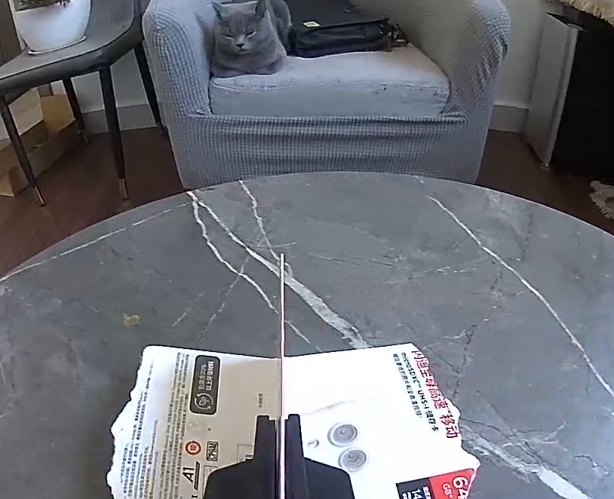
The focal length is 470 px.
**Question:** closer to camera: the torn card package near [202, 402] or the grey cat near [245, 36]?
**Answer:** the torn card package

**Question:** What's the camera depth reading for the spot at pixel [222, 154]? In centimetres, please. No need to be exact.
**Answer:** about 95 centimeters

**Question:** Which is farther from the spot the photo was taken from, the spot at pixel [176, 454] or the spot at pixel [58, 41]?
**Answer:** the spot at pixel [58, 41]

**Question:** depth of the potted plant near [59, 1]
In centimetres, please. No need to be exact.
**Answer:** about 93 centimeters

**Question:** How much extra distance from the camera does the spot at pixel [59, 185] have compared with the black bag near [335, 18]? In centimetres, please. No need to be exact.
**Answer:** about 30 centimeters

**Question:** How far from the camera would you say the spot at pixel [425, 24] is? In centimetres, please. No need to be exact.
**Answer:** about 93 centimeters

**Question:** Depth estimate for the spot at pixel [573, 318], please. In centimetres, please. No need to be exact.
**Answer:** about 18 centimeters

**Question:** Judging from the image, how far is the black bag near [335, 18] from the potted plant near [59, 1]? In centimetres, please. No need to be exact.
**Answer:** about 69 centimeters

